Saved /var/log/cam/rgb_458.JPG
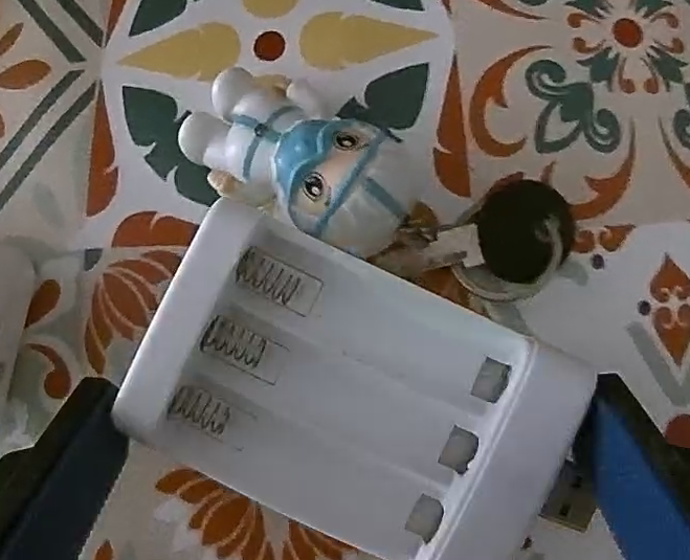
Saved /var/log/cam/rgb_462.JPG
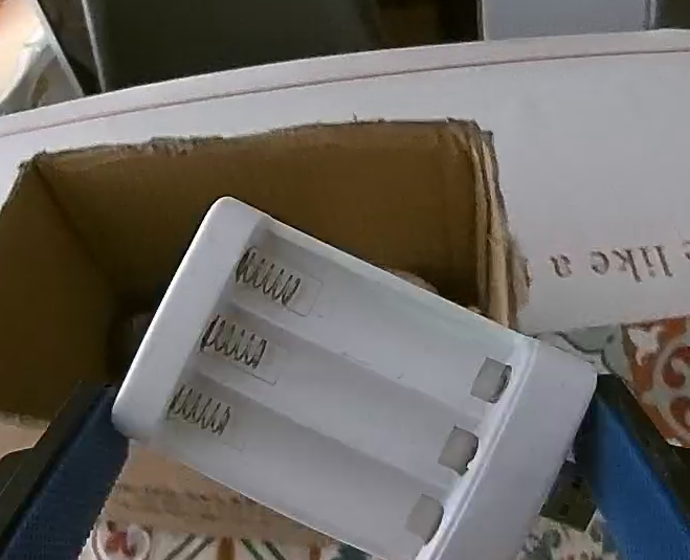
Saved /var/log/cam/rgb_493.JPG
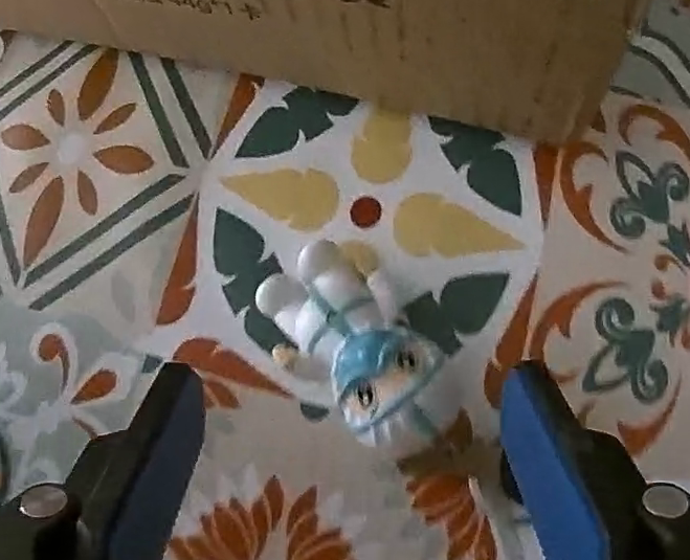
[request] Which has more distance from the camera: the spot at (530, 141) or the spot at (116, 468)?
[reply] The spot at (530, 141)
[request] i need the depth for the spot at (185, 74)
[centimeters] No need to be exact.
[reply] 18 centimetres
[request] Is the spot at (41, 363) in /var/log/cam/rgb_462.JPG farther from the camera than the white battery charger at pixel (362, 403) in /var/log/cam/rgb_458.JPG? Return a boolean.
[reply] True
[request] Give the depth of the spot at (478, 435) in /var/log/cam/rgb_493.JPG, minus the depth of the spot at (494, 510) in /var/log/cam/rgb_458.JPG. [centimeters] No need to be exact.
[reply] 5 centimetres
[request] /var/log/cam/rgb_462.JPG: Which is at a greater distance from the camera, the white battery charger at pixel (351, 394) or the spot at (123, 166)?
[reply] The spot at (123, 166)
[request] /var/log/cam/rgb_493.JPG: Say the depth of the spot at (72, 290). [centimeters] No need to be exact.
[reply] 17 centimetres
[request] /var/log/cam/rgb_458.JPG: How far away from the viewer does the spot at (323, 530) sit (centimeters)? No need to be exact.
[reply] 10 centimetres
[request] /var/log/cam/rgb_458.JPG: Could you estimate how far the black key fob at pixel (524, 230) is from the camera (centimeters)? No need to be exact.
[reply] 13 centimetres
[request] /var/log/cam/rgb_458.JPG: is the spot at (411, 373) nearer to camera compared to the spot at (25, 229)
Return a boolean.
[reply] True
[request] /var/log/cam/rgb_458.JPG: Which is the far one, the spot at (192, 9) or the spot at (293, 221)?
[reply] The spot at (192, 9)
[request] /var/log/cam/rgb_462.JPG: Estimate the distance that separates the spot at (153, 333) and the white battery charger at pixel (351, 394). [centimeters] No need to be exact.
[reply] 4 centimetres
